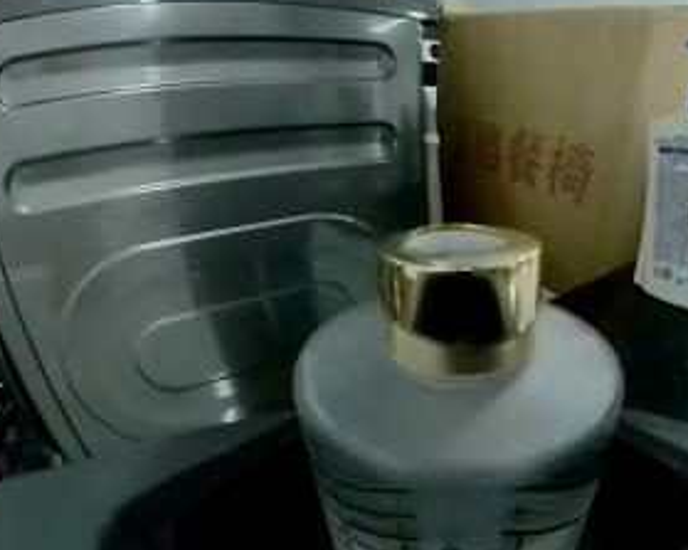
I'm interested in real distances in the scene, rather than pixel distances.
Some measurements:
point-to-point distance point <161, 282>–point <265, 400> ... 19.0 centimetres
point <509, 477> depth value ... 6.0 centimetres
point <154, 393> to point <181, 20> dist ... 38.1 centimetres
point <265, 400> depth estimate ... 46.7 centimetres
d(point <509, 477>, point <134, 321>) ... 40.6 centimetres
